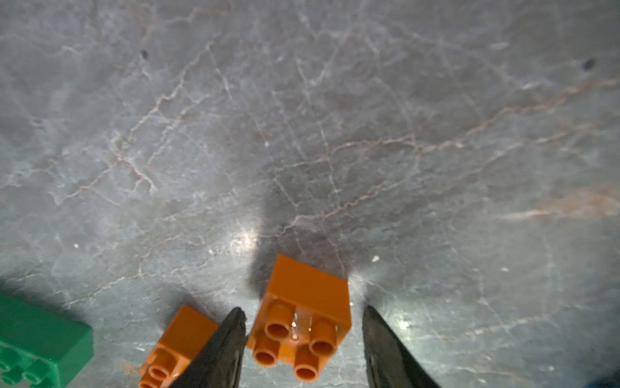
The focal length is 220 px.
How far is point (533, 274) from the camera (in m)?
0.080
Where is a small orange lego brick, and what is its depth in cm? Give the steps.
Location: (302, 324)
Endpoints: (260, 305), (344, 337)
Span in pixels = √((344 − 260)² + (337 − 305)²) = 90 px
True span ≈ 3.2 cm
Distance = focal length × true span ÷ span in pixels = 220 × 3.2 ÷ 90 = 7.8 cm
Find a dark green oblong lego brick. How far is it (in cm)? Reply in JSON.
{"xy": [46, 342], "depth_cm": 11.7}
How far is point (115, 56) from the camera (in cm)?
6.7
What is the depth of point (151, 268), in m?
0.103
